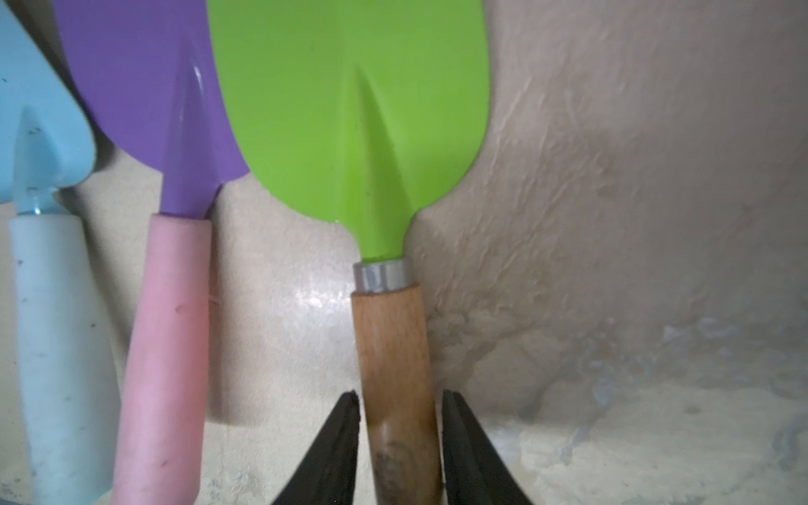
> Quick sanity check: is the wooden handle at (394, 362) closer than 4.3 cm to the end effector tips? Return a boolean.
True
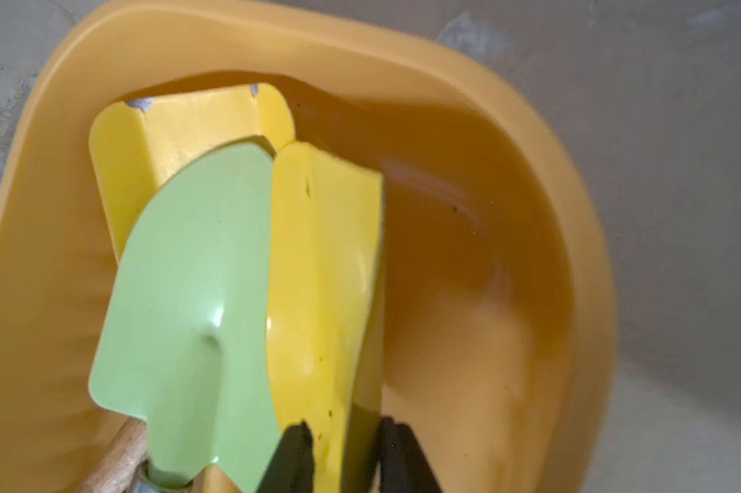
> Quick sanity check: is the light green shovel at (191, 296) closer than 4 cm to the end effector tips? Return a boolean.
False
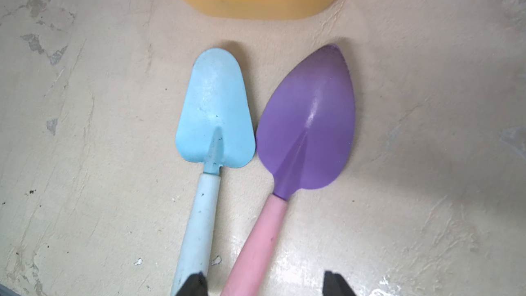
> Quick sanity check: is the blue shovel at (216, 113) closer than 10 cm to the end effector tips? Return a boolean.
False
